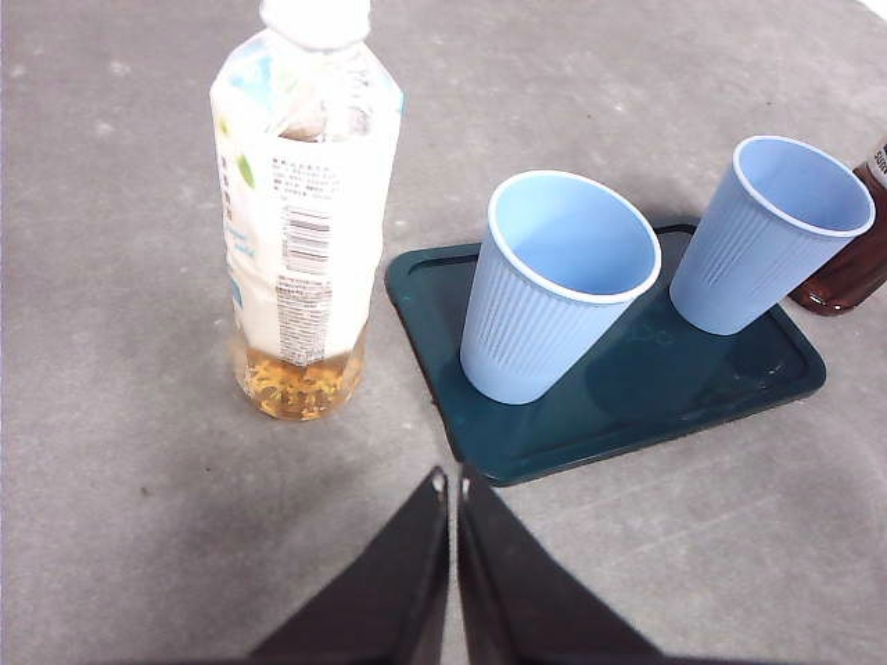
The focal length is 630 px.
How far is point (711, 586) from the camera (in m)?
0.316
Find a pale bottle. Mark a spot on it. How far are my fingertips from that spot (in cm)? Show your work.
Where the fingertips would meet: pixel (458, 484), depth ≈ 12.3 cm
Pale bottle: pixel (308, 207), depth ≈ 19.7 cm
Forward = object depth - fingertip depth = 19.7 - 12.3 = 7.4 cm
Right of the fingertips ≈ -4.7 cm
Down from the fingertips ≈ -6.9 cm
Total distance = sqrt(forward^2 + right^2 + down^2) = sqrt(7.4^2 + (-4.7)^2 + (-6.9)^2) = 11.2 cm
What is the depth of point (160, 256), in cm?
36.6
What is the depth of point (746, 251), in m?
0.359
